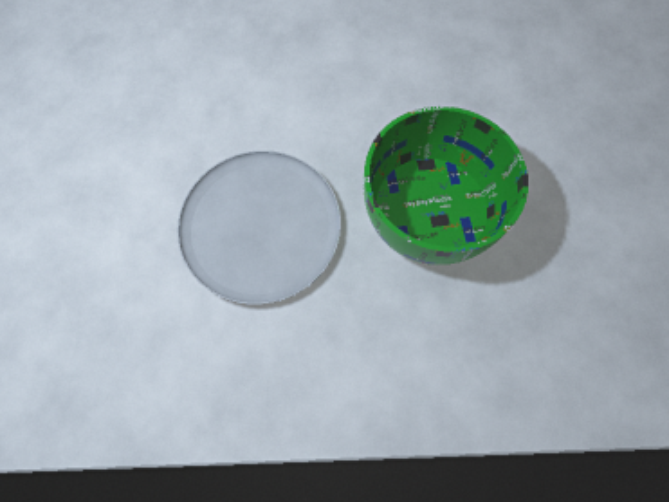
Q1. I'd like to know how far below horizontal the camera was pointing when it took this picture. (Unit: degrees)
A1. Roughly 72°.

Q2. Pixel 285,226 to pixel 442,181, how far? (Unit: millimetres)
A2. Roughly 162 mm.

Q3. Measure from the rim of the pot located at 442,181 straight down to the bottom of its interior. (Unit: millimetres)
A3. Roughly 69 mm.

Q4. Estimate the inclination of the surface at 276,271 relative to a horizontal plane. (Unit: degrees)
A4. Roughly 0°.

